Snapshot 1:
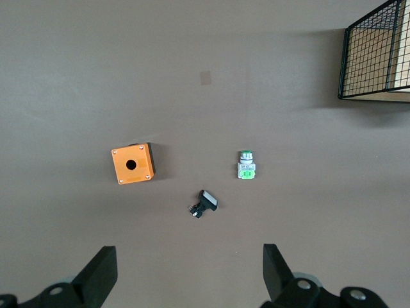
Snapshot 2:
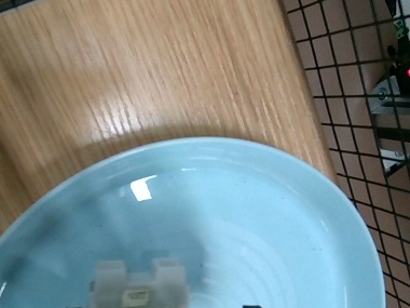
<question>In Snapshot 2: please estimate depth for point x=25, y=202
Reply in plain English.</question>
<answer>From where the picture was taken, point x=25, y=202 is about 152 mm away.</answer>
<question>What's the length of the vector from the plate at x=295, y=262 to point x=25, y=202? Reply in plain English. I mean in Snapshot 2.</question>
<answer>Taking depth into account, the plate at x=295, y=262 and point x=25, y=202 are 120 mm apart.</answer>
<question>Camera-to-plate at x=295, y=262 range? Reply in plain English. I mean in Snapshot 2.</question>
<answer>The plate at x=295, y=262 has a depth from the camera of 193 mm.</answer>
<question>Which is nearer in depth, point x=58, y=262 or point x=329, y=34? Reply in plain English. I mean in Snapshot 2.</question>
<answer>Checking point x=58, y=262 against point x=329, y=34, the one with less depth is point x=58, y=262.</answer>
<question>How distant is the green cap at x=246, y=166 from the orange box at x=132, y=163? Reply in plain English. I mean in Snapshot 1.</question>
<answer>The green cap at x=246, y=166 lies at a distance from the orange box at x=132, y=163 of about 254 mm.</answer>
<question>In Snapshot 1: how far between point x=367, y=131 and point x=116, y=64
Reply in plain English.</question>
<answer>The segment joining point x=367, y=131 and point x=116, y=64 has a length of 607 mm.</answer>
